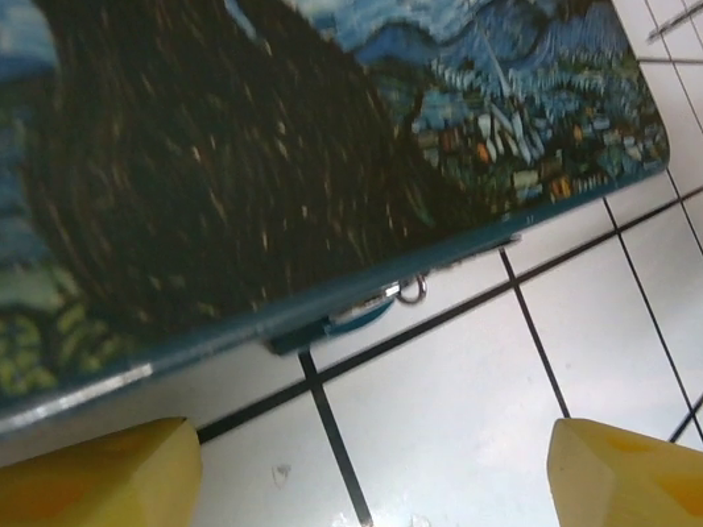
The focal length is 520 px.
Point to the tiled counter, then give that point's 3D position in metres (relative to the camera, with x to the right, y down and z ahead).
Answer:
(475, 435), at (0.041, 0.056, 0.170)

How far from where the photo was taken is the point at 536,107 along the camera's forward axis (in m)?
0.10

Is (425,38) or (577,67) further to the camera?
(577,67)

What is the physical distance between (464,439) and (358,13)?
13.4cm

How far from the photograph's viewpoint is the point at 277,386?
135 millimetres

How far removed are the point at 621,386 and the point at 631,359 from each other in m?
0.02

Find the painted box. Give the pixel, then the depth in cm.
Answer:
(277, 106), 6.6 cm

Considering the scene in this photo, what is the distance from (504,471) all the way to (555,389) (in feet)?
0.15

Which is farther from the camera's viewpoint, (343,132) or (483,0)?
(483,0)

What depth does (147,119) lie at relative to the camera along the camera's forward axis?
5.7 centimetres

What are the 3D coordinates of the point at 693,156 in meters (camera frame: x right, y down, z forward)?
(0.247, -0.078, 0.366)

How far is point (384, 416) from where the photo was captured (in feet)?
0.50

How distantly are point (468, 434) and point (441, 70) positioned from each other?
0.401ft

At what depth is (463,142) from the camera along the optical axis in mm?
85

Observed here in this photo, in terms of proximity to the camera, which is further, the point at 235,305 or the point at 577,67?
the point at 577,67

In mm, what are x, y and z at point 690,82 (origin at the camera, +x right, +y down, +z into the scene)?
(275, -147, 408)

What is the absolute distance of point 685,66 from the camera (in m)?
0.41

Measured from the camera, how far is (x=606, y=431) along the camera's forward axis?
0.274 ft

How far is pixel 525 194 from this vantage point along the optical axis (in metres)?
0.09
